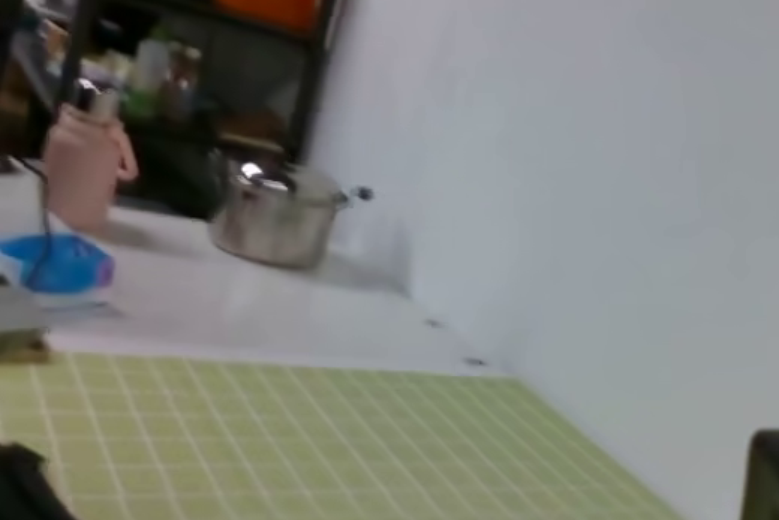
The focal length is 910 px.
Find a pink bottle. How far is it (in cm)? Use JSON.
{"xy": [84, 159], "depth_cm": 130.8}
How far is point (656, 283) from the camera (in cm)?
109.0
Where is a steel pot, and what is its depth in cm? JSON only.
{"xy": [277, 215], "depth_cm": 142.4}
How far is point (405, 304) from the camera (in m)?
1.487
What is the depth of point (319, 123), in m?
1.924
